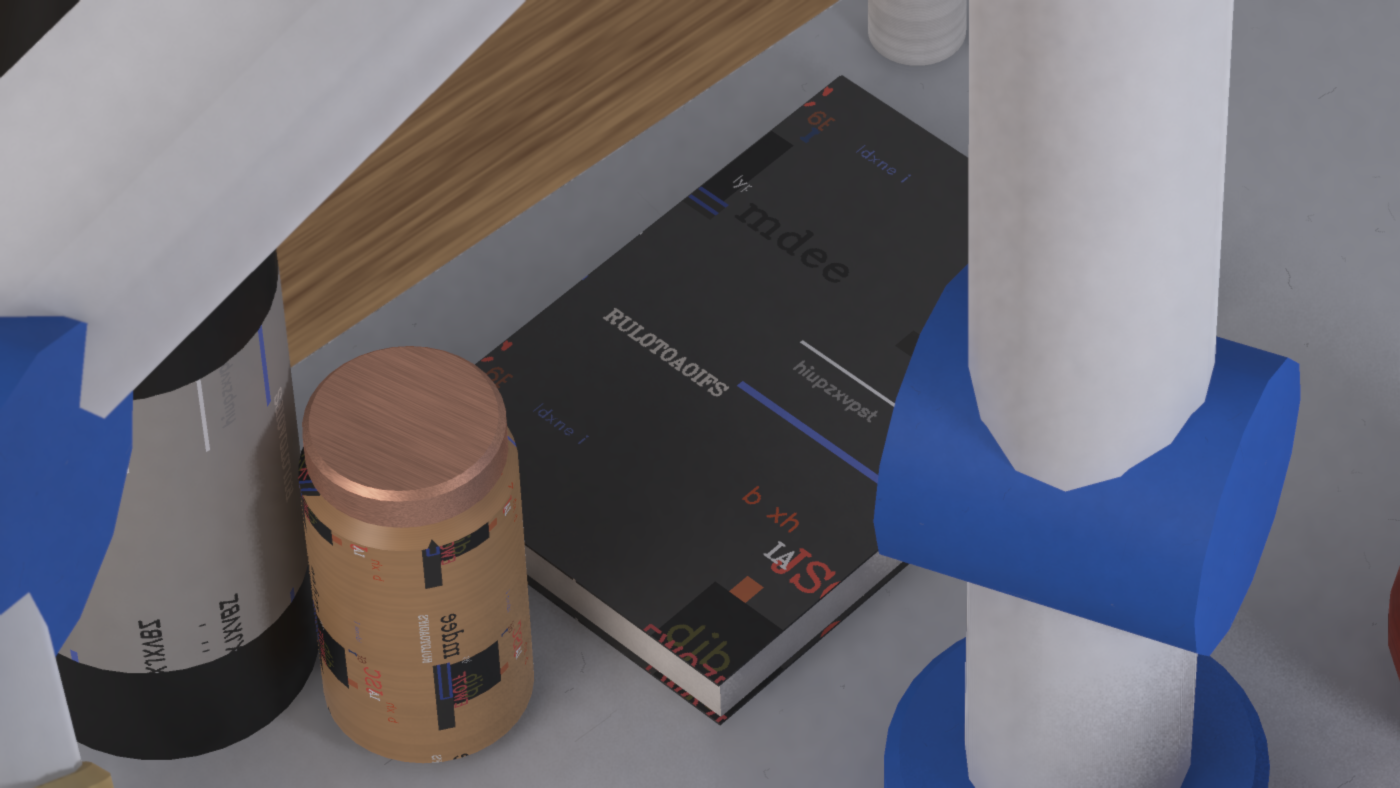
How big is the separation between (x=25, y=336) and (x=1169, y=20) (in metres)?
0.344

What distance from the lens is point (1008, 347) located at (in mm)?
1448

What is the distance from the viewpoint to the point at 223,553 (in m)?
1.602

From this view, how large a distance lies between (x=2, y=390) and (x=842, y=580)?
602 millimetres

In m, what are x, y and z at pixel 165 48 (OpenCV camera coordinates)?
(-0.103, -0.066, 1.127)

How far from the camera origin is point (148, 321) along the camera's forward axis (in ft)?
3.715

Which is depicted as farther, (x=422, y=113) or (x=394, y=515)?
(x=422, y=113)

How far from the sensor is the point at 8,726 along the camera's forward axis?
1.121m

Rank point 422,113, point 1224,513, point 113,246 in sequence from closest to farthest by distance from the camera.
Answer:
point 113,246 < point 1224,513 < point 422,113

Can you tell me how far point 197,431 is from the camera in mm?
1561

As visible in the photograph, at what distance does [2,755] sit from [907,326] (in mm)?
651

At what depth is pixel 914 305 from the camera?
174.0 cm

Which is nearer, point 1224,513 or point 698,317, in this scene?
point 1224,513

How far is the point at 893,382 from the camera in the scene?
1.721m

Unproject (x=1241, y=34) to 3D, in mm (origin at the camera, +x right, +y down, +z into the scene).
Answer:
(170, -113, 1837)

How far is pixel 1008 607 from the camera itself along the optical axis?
1.527 metres

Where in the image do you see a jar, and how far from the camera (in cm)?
[416, 554], 158.0 cm

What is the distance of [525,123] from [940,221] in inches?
44.39
